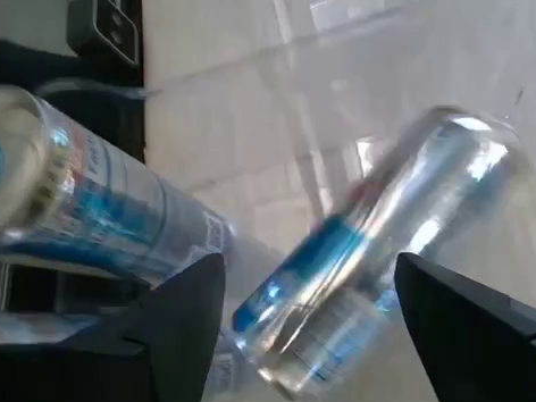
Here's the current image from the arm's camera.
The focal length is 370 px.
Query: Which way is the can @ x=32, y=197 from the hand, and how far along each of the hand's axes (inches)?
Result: Left 3.2 inches, then up 0.8 inches, then forward 0.1 inches
